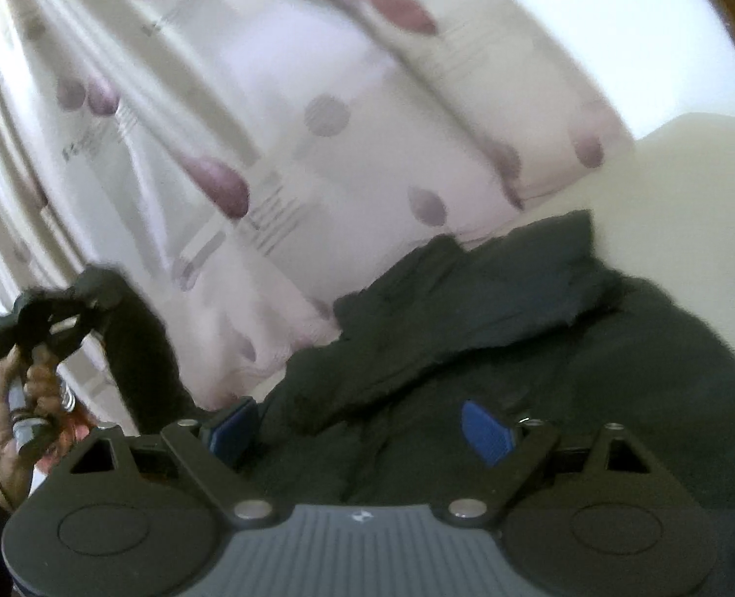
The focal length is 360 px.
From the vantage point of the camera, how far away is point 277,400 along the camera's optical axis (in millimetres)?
414

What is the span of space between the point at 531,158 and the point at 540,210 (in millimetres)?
78

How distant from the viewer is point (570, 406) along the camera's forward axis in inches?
7.64

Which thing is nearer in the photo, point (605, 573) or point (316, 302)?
point (605, 573)

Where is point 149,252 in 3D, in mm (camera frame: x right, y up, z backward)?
(-454, 101, -663)

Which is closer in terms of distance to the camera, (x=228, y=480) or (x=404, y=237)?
(x=228, y=480)

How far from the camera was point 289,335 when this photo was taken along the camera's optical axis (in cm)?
68.5

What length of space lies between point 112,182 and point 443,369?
75.8 centimetres

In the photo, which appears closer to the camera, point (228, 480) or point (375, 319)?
point (228, 480)

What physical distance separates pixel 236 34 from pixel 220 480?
1.967 feet

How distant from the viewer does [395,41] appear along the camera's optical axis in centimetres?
41.2

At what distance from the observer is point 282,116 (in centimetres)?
47.7

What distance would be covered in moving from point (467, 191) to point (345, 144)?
0.604 feet

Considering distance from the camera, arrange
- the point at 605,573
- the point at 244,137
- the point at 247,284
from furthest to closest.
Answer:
the point at 247,284 > the point at 244,137 > the point at 605,573

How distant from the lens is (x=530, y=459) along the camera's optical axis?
0.224 feet

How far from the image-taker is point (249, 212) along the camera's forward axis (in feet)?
1.749

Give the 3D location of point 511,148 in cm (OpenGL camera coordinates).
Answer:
(20.5, 21.7, -46.5)

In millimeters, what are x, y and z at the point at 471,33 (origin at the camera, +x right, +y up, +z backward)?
(148, 379, -406)

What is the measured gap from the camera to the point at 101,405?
0.914 metres

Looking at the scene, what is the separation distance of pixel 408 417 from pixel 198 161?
18.81 inches

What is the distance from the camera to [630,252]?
0.284m

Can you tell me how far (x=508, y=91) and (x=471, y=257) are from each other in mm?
256

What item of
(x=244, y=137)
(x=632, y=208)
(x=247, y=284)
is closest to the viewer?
(x=632, y=208)
